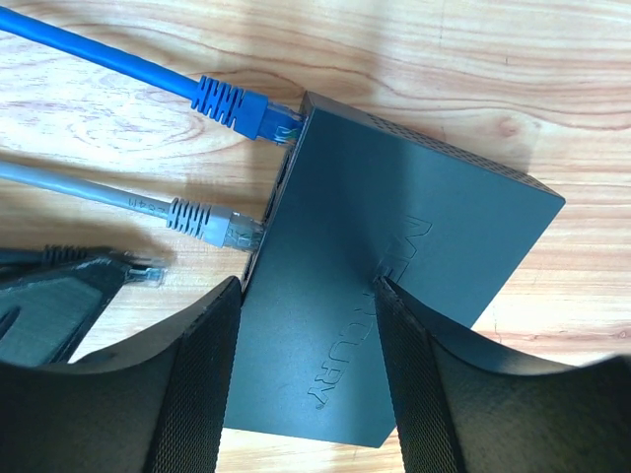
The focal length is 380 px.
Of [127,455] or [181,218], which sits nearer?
[127,455]

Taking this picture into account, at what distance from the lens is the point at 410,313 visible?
102 mm

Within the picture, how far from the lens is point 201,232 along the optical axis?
140 millimetres

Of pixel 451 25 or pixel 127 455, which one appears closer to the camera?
pixel 127 455

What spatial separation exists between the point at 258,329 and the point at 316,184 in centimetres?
6.8

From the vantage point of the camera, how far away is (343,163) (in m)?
0.12

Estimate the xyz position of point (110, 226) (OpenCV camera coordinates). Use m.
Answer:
(-0.080, -0.003, 0.152)

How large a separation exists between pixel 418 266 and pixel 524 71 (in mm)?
80

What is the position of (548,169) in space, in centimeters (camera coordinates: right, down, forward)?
(9.9, -2.7, 15.8)

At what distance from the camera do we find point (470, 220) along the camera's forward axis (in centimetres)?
13.7

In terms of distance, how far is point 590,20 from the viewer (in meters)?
0.13

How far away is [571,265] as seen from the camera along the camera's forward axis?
0.613 ft

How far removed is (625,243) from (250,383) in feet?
0.63

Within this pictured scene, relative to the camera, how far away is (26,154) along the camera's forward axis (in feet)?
0.44

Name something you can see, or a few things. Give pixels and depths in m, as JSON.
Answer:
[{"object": "switch", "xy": [393, 247], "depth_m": 0.140}]

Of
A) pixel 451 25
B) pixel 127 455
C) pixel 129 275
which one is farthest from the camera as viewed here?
pixel 129 275

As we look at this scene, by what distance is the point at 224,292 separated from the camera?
0.406ft

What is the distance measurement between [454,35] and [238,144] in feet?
0.27
